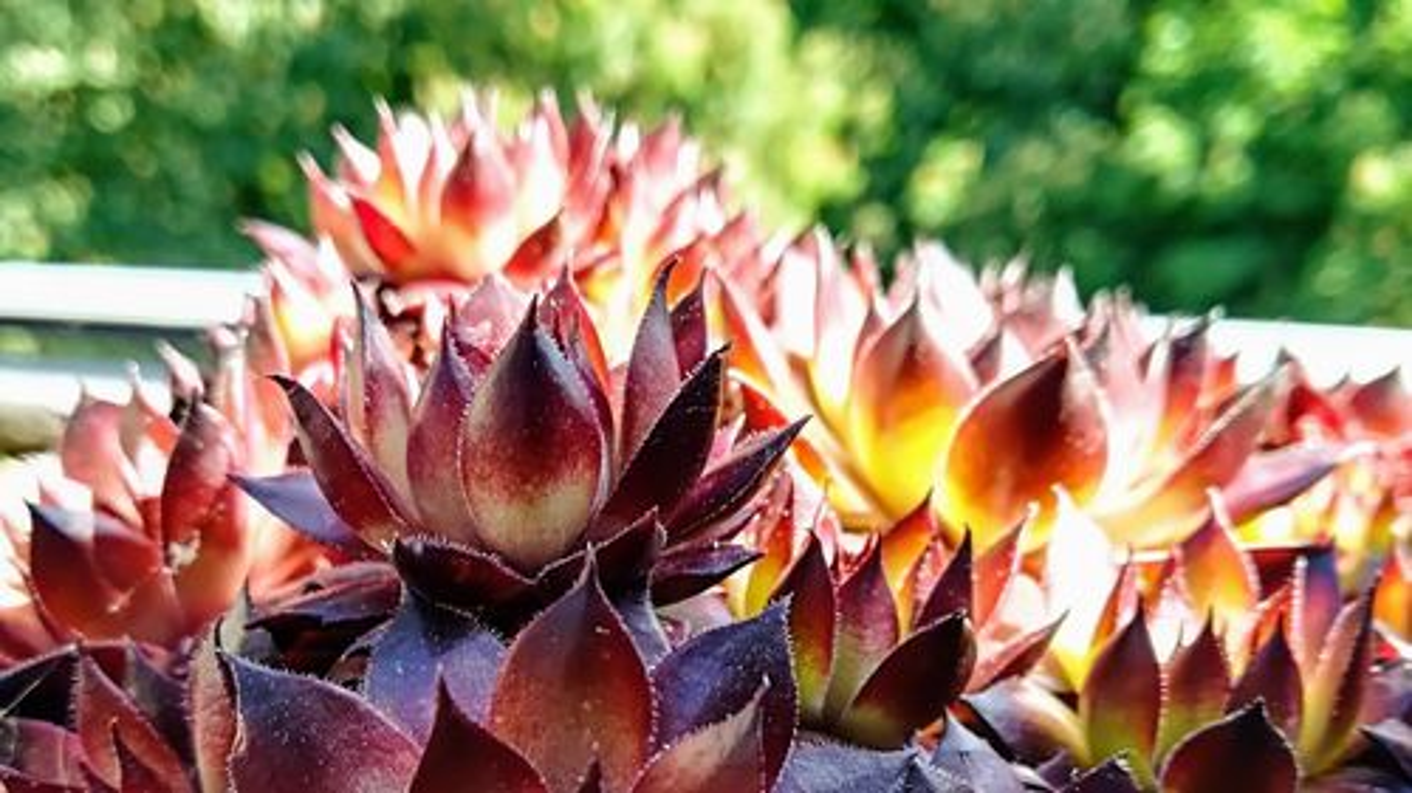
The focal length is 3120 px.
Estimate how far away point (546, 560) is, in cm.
27.4
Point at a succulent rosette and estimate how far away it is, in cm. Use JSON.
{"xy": [1003, 399], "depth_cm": 32.3}
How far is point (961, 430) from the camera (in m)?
0.326
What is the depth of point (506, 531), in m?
0.271
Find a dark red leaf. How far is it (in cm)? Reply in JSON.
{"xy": [577, 692], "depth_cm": 24.7}
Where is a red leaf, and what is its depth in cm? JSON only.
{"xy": [532, 452], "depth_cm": 26.6}
